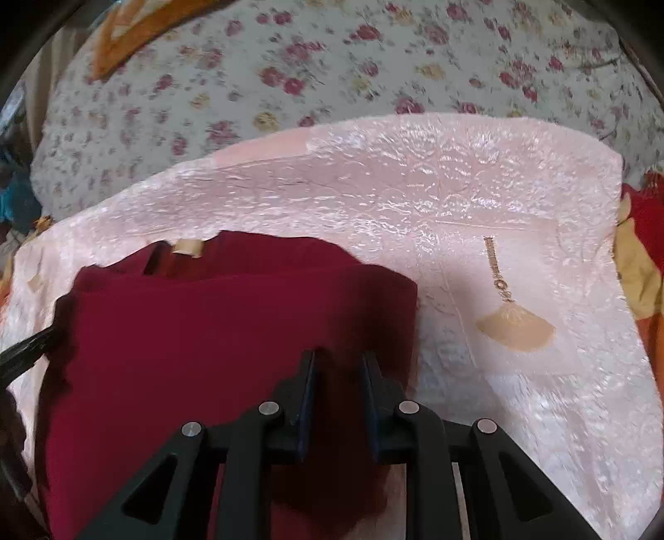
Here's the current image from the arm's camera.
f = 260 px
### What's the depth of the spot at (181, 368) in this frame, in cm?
roughly 13.6 centimeters

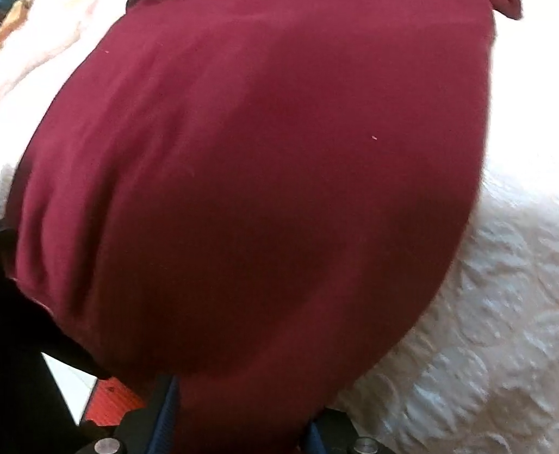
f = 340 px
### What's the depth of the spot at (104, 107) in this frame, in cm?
roughly 20.7 centimeters

